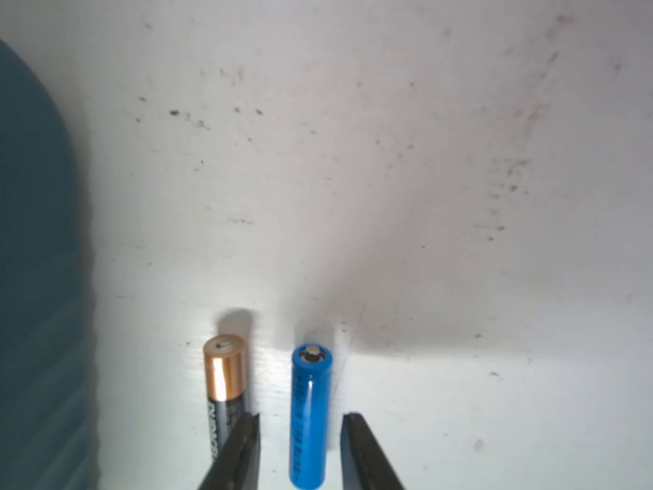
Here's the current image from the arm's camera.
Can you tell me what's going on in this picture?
A gripper with dark fingers is positioned over two batteries lying on a scuffed white surface, with a teal object along the left side.
With 3 cm more along my pointing direction, would I still be short of the black battery near (225, 385)? (yes/no)
No.
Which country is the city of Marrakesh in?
Marrakesh is in Morocco.
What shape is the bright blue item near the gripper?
It is a slim cylinder.
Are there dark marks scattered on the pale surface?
Yes, there are.
In order to align with the black battery near (225, 385), should the arm translate left or right? Reply in plain English.
The side of the gripper that the black battery near (225, 385) is on is the left.
